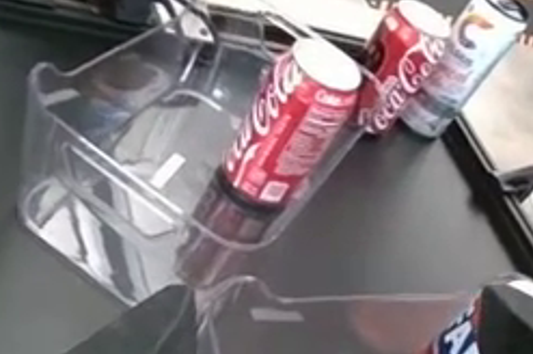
Q1. Would a rightward swipe starting at the red Coke can seen at x=402, y=52, as seen by the camera, head toward the silver can seen at x=493, y=20?
A1. yes

Q2. If the silver can seen at x=493, y=20 drifted to the right in the image, would it gain clearance from the red Coke can seen at x=402, y=52?
A2. yes

